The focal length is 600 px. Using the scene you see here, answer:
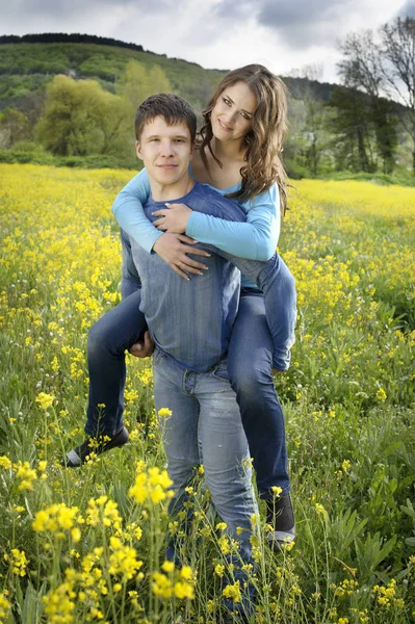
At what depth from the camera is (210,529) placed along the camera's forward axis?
2.09 metres

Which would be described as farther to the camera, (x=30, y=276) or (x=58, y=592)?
(x=30, y=276)

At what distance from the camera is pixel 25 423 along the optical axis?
3156 millimetres

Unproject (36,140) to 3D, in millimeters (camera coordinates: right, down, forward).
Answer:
(-5530, -5547, 19484)

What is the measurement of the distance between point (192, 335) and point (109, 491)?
0.74 metres

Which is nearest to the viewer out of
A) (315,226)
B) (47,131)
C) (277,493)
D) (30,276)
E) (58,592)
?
(58,592)

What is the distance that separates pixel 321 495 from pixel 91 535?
1.10 metres

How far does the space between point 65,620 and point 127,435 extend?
1.49 m

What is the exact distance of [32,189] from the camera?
38.4 ft

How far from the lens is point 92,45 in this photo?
25.2 metres

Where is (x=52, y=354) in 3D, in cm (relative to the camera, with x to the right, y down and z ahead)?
(-99, 27, 384)

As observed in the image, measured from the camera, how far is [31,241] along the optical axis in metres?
5.73

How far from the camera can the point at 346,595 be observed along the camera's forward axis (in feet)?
6.95

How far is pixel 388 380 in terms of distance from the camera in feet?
13.1

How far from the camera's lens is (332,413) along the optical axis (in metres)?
3.12

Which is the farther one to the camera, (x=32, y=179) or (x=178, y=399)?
(x=32, y=179)

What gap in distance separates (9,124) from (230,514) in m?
17.9

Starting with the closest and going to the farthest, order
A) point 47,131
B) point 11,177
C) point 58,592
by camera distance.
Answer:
point 58,592
point 11,177
point 47,131

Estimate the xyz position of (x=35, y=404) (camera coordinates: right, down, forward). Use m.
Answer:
(-0.95, 0.51, 3.32)

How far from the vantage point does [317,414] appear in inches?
125

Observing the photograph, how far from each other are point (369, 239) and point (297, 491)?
21.1ft

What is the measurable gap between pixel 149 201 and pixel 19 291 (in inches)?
123

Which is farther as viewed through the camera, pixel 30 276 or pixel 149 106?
pixel 30 276
